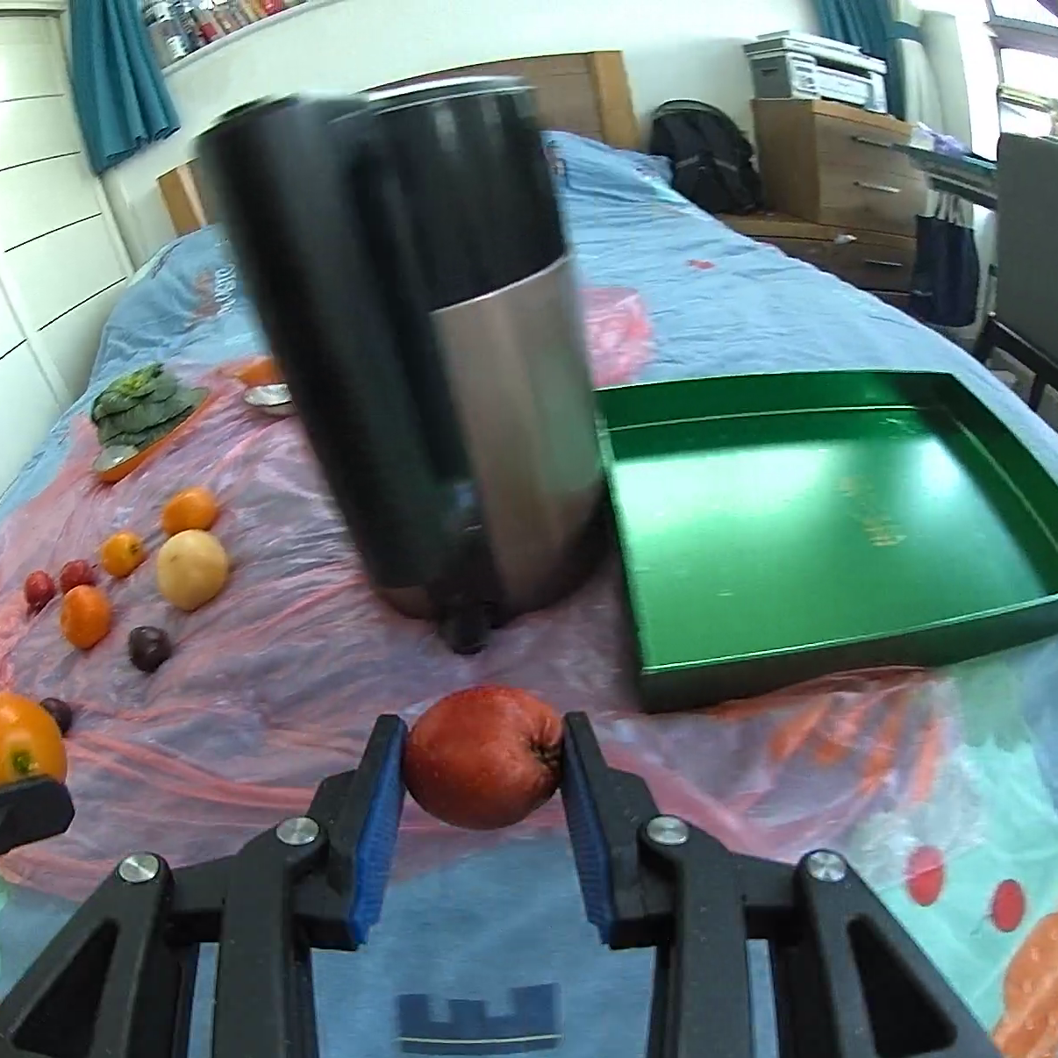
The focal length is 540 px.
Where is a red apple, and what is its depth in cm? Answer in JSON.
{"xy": [483, 757], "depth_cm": 10.0}
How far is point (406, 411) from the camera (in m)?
0.13
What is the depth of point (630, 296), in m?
0.51
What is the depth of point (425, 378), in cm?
16.9
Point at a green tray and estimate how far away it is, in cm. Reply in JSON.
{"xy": [847, 536], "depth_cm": 24.0}
